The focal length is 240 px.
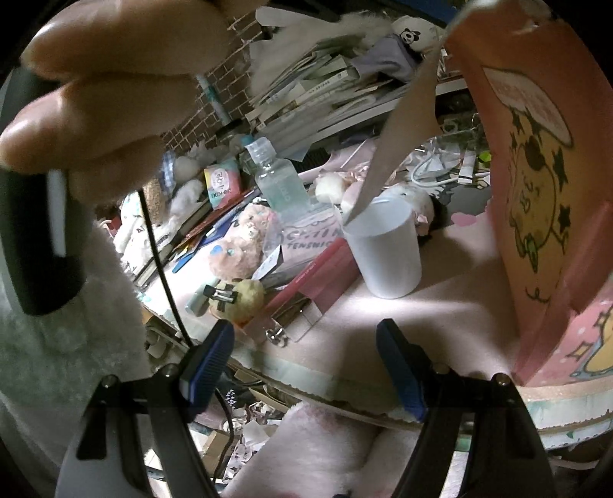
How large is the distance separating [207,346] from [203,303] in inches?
6.36

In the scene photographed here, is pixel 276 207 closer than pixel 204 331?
No

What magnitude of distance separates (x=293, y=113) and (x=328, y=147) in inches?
3.60

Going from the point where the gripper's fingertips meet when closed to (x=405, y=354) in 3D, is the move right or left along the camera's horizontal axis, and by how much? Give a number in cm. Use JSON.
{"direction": "right", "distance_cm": 3.9}

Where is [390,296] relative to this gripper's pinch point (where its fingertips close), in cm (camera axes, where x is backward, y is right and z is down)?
(-0.7, 5.1, -1.4)

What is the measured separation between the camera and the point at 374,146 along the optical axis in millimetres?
268

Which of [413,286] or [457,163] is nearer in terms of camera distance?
[413,286]

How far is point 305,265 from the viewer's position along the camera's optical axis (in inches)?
8.05

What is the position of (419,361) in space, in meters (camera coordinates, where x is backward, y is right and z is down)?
(-0.077, 0.044, 0.039)

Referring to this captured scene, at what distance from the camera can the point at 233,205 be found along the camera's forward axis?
1.316 feet

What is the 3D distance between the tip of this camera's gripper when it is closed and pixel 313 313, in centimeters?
2.0

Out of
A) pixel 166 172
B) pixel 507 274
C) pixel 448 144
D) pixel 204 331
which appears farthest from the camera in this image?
pixel 166 172

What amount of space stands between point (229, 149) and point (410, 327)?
0.64 metres

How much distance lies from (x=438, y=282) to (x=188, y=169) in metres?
0.47

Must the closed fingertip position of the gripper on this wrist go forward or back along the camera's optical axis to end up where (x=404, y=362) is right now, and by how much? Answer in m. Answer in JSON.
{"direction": "back", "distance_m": 0.050}

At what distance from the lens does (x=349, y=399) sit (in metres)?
0.10

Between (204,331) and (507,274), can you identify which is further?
(204,331)

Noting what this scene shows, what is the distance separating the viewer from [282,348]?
0.15 m

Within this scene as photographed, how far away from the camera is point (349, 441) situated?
21.3 centimetres

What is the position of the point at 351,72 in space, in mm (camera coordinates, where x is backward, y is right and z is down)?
(-266, 69, -284)

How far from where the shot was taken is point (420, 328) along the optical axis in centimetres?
11.4

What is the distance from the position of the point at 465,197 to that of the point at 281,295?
18.1 centimetres

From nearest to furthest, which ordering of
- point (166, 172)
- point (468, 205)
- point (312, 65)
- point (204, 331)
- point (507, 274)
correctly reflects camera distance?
1. point (507, 274)
2. point (468, 205)
3. point (204, 331)
4. point (312, 65)
5. point (166, 172)

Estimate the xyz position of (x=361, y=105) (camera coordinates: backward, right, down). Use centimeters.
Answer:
(-26.5, 7.5, -21.2)

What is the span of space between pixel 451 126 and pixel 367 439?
1.432 ft

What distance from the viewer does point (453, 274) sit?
12.7 centimetres

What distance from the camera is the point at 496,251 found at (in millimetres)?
119
